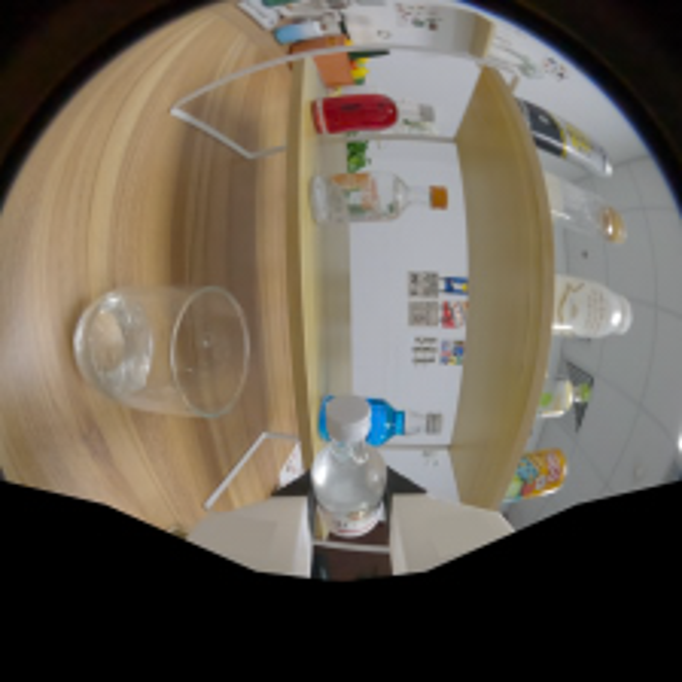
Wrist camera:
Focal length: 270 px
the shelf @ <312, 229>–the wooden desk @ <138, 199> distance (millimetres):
172
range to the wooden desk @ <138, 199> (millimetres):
158
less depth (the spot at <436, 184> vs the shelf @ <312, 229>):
shelf @ <312, 229>
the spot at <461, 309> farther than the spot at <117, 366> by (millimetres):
1774
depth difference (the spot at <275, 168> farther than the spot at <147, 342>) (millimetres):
338
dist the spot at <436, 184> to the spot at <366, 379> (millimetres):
1660
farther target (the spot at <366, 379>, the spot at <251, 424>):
spot at <366, 379>
